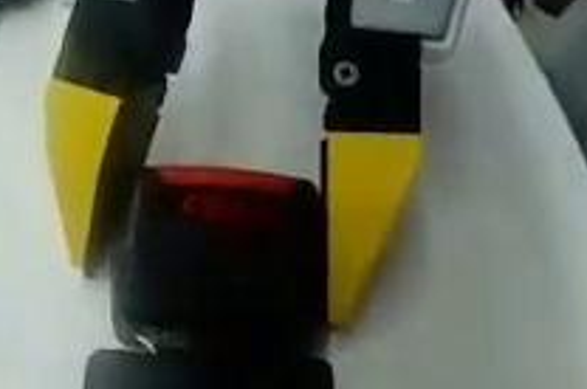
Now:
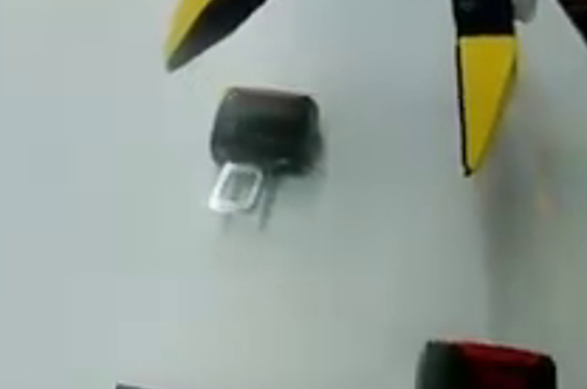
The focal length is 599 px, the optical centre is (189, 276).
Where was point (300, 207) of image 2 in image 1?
[16, 39]
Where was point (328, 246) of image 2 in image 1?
[40, 76]
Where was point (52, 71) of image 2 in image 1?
out of view
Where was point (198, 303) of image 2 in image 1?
out of view
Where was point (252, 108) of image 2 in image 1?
out of view
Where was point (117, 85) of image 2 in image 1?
out of view
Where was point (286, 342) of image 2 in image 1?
out of view
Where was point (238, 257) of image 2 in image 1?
out of view
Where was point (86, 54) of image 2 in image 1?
out of view
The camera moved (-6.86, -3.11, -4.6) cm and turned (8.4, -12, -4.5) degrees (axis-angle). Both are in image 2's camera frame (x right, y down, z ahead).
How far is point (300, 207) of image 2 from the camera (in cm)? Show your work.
In image 1: (16, 39)
Lens distortion: too large to triangulate
Depth by eye ≈ 28.7 cm
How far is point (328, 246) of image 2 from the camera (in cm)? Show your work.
In image 1: (40, 76)
Lens distortion: too large to triangulate
Depth by eye ≈ 26.9 cm
